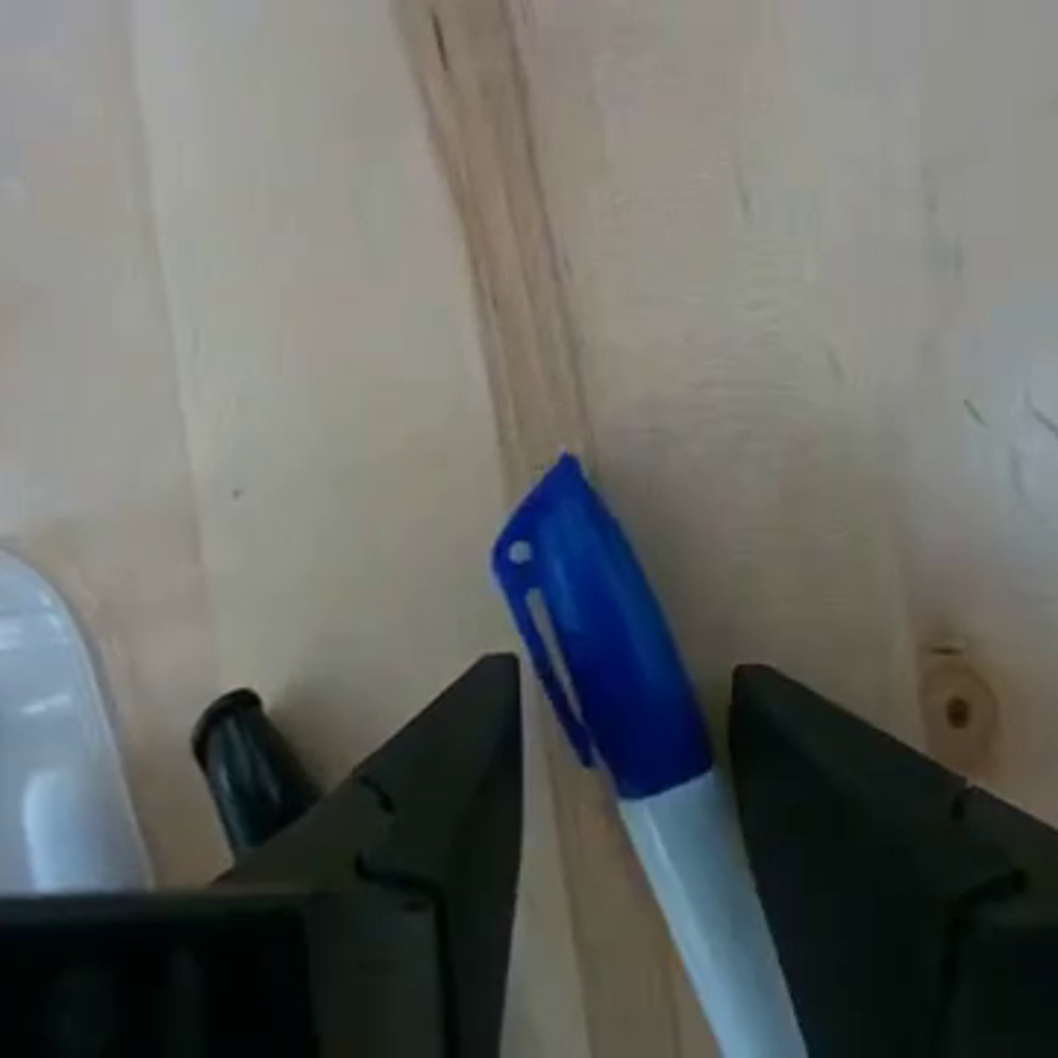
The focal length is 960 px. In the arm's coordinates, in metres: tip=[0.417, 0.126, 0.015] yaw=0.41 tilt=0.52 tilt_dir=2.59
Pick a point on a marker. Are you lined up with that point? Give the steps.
Marker: pixel (603, 692)
Spot straight below the gripper: (639, 703)
Offset right in the image ≈ -0.001 m
Offset up in the image ≈ 0.002 m
Image right, in the arm's axes = (cos(yaw), sin(yaw)) = (cos(0.41), sin(0.41)) = (0.917, 0.399)
Image up, in the arm's axes = (-sin(yaw), cos(yaw)) = (-0.399, 0.917)
Move = offset right · image right + offset up · image up = -0.001 · (0.917, 0.399) + 0.002 · (-0.399, 0.917) = (-0.002, 0.001) m
New position = tip + move = (0.417, 0.126) + (-0.002, 0.001) = (0.415, 0.127) m
Length of the move = √((-0.002)² + 0.001²) = 0.002 m
Lined up (within 0.02 m)? 0.002 < 0.02, so yes
